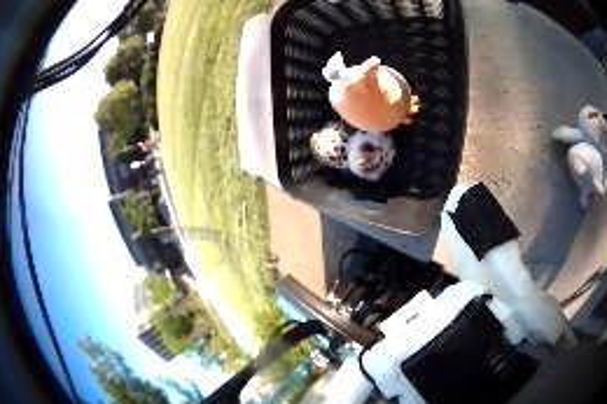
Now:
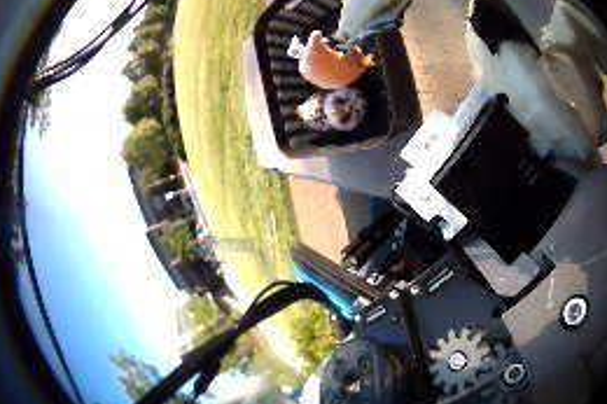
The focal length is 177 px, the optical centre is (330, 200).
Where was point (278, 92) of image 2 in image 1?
[290, 108]
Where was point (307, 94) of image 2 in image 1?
[322, 116]
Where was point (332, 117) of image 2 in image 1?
[354, 162]
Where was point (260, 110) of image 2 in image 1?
[252, 108]
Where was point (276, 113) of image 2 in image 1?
[283, 136]
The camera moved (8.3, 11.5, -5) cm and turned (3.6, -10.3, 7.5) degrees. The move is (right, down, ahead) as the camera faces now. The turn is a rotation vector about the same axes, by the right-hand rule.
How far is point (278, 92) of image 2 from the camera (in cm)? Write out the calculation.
In image 1: (290, 108)
Lens distortion: too large to triangulate
Depth by eye ≈ 37.7 cm
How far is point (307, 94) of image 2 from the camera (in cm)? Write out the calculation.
In image 1: (322, 116)
Lens distortion: too large to triangulate
Depth by eye ≈ 42.7 cm
